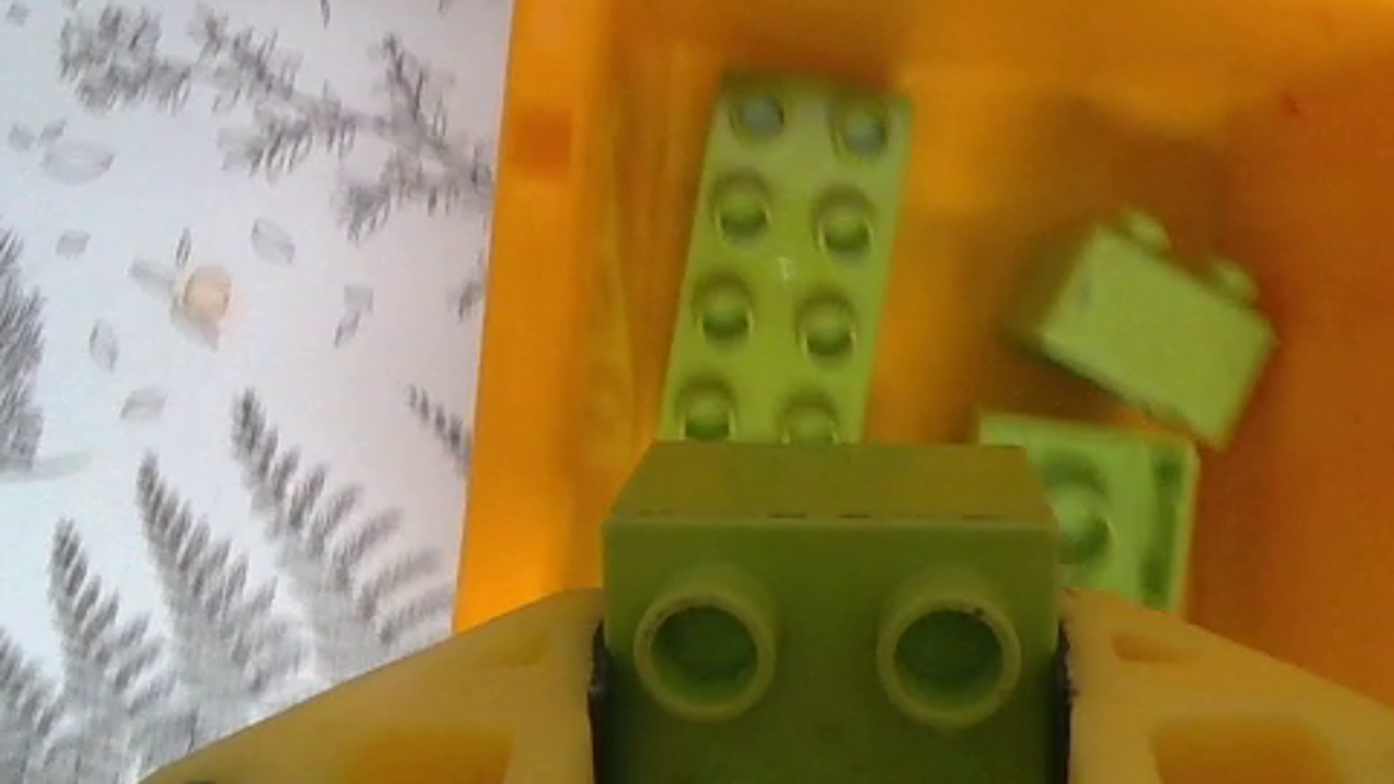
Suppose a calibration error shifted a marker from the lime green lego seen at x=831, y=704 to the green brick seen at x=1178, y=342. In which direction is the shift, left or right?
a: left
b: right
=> b
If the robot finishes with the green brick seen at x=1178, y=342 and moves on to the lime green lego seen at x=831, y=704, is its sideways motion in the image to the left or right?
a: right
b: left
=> b
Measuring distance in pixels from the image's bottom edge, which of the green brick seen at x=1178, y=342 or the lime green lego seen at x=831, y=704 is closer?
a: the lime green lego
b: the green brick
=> a
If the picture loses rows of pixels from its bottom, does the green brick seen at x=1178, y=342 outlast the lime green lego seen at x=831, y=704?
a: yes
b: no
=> a
